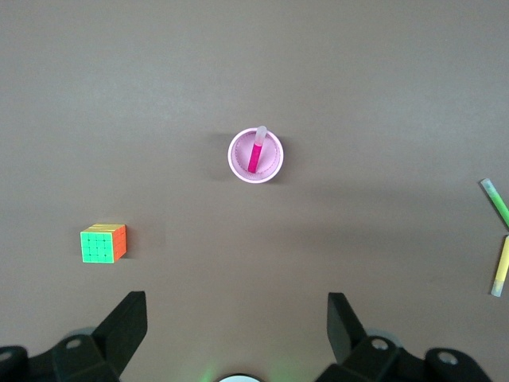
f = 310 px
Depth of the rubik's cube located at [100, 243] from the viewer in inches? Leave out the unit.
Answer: 22.7
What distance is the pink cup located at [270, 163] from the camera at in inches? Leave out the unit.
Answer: 23.0
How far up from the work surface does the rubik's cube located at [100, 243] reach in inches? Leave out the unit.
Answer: 2.2
